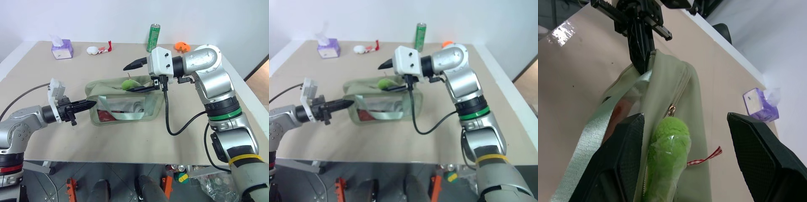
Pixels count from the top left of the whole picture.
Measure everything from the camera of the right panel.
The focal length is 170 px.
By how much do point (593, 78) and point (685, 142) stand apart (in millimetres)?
230

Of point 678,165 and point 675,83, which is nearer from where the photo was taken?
point 678,165

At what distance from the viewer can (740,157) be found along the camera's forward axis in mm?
84

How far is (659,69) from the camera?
5.86 inches

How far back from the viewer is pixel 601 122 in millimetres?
119

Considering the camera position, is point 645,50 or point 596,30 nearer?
point 645,50

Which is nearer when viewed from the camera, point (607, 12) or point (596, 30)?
point (607, 12)

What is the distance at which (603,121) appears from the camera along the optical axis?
11.9cm

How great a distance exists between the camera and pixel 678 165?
0.101 m

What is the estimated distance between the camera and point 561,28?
0.937 feet

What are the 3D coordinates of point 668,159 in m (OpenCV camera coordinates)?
(-0.002, 0.036, 0.100)

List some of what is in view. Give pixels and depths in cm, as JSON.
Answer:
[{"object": "plush", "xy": [668, 143], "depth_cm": 10.2}, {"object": "pale strap", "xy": [592, 126], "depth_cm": 11.8}]

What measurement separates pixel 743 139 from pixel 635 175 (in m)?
0.055

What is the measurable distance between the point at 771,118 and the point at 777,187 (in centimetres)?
67.6

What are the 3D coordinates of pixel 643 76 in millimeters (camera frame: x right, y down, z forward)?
(-25, -21, 149)

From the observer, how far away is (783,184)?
59 mm

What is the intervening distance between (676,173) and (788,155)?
0.062 meters

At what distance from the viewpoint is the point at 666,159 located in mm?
100
